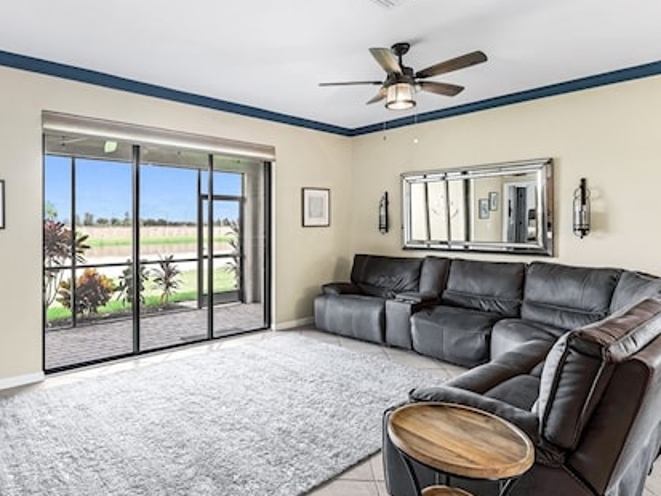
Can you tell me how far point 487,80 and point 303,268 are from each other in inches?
124

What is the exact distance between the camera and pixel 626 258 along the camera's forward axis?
179 inches

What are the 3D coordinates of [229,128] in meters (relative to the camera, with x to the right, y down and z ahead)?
(-1.22, -1.43, 5.16)

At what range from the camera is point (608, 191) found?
4.61 metres

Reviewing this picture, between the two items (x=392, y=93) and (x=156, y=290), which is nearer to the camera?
(x=392, y=93)

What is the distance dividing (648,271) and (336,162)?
3.80 m

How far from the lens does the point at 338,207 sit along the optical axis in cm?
663

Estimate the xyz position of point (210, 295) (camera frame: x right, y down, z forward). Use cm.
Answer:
(-145, 56, 519)

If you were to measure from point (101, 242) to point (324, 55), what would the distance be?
308cm

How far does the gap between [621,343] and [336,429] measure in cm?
187

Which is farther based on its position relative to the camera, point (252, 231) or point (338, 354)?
point (252, 231)

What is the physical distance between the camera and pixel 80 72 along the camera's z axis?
149 inches

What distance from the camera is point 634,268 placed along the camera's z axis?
451 centimetres

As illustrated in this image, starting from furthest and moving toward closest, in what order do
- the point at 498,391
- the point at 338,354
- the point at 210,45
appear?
the point at 338,354, the point at 210,45, the point at 498,391

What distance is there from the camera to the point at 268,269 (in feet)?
19.1

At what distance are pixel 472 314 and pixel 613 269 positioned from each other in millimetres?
1271

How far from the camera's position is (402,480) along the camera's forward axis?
220 centimetres

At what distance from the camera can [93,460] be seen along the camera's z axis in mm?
2494

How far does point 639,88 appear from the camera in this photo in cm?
439

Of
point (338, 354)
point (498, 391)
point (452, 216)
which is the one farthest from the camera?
point (452, 216)

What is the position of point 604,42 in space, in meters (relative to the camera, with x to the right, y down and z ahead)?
(2.12, -1.63, 3.73)

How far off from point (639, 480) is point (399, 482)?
100 cm

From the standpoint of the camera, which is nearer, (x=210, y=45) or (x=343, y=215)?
(x=210, y=45)
